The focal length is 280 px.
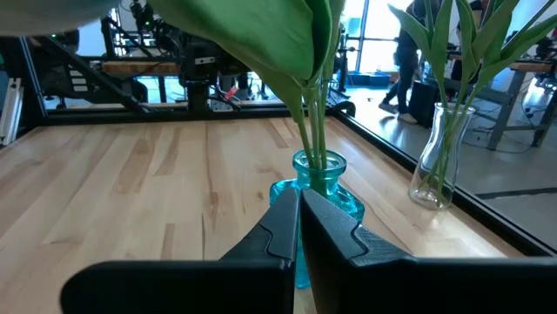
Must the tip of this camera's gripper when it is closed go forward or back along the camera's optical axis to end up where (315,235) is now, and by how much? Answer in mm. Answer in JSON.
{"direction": "back", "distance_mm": 27}

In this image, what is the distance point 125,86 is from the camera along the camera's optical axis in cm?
158.8

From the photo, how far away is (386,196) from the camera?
1.402 feet

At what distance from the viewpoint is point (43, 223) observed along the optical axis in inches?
13.47

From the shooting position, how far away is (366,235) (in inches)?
2.75

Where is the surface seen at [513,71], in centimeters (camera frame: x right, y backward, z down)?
(217.4, -256.8, -76.5)

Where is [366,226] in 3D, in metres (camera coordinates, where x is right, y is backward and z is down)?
(0.116, -0.363, 0.091)

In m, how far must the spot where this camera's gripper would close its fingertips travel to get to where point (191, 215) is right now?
0.293

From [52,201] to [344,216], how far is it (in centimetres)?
44.5

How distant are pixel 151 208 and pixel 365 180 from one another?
1.083ft

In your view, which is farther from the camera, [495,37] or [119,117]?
[119,117]

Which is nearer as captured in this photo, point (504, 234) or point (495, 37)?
point (495, 37)

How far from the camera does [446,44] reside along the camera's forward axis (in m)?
0.304

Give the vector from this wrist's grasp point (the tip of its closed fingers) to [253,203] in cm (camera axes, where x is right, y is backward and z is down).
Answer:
(-4.3, -28.9, 5.0)

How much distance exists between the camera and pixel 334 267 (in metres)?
0.067

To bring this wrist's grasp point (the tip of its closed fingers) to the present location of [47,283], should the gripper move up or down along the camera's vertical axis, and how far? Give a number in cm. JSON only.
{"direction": "down", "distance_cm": 10.3}

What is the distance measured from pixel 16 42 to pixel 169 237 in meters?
0.567

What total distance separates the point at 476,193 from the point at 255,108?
79.08 inches

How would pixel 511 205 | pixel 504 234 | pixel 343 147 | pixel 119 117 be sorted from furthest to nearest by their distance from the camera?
pixel 511 205, pixel 119 117, pixel 343 147, pixel 504 234

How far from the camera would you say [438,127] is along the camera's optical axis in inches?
14.85

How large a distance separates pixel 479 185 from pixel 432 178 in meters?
2.208

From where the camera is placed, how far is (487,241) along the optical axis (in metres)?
0.343

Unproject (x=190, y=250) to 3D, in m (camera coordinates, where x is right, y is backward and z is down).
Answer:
(-0.095, -0.311, 0.105)

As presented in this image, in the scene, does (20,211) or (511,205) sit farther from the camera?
(511,205)

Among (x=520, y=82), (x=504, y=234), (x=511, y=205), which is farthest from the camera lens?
(x=520, y=82)

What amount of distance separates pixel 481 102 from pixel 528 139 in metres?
0.618

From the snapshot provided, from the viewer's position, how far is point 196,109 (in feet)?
2.340
